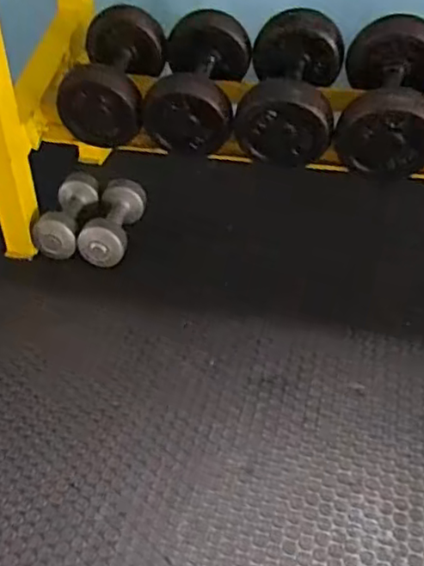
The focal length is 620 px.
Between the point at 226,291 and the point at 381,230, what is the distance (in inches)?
11.25

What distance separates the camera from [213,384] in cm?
99.8

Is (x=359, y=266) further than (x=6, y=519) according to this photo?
Yes

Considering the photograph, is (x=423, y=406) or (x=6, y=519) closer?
(x=6, y=519)

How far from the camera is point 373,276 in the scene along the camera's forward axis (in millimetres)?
1107

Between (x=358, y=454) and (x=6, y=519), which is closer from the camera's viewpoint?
(x=6, y=519)

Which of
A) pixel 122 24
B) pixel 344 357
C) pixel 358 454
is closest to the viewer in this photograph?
pixel 358 454

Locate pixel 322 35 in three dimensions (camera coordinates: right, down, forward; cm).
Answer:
(18.7, -42.0, 111.1)

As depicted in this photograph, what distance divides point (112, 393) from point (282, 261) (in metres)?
0.388

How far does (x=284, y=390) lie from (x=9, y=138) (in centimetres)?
64.8

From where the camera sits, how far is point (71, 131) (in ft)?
3.789

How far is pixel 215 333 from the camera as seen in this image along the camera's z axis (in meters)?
1.096

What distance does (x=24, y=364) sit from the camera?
1046 mm

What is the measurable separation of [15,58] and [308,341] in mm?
974

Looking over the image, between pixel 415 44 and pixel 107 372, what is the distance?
738mm

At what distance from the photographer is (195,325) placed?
43.92 inches

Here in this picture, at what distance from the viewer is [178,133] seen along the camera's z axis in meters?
1.108

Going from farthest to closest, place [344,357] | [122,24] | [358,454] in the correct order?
1. [122,24]
2. [344,357]
3. [358,454]

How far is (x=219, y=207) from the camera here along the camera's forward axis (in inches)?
45.03

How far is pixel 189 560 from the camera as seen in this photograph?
77.6cm

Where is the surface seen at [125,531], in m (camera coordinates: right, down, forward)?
(-0.114, 0.330, 0.804)

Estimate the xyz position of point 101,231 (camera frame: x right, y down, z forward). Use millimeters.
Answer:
(-216, -99, 1209)

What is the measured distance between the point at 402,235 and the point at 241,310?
0.302 metres
